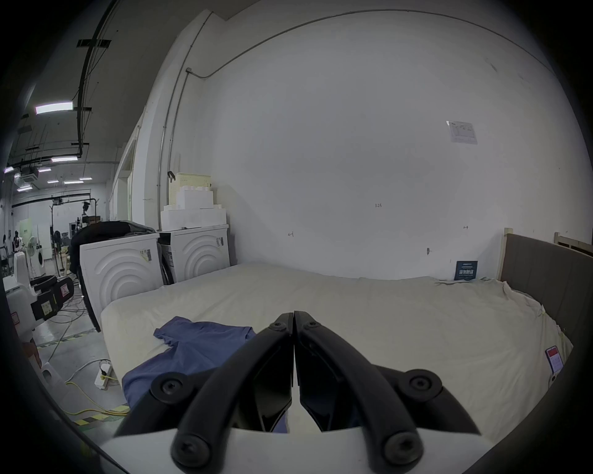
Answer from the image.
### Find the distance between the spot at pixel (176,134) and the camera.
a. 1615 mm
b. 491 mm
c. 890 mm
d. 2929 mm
a

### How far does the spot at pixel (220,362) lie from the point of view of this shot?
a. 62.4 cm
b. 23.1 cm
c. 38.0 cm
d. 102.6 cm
c

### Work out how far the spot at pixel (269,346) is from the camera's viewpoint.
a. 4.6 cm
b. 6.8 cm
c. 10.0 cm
b

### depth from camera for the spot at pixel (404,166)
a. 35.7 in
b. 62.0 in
a

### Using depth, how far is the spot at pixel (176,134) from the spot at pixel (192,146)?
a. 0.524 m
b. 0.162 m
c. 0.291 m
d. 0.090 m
c

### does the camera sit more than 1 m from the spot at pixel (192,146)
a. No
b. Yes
b

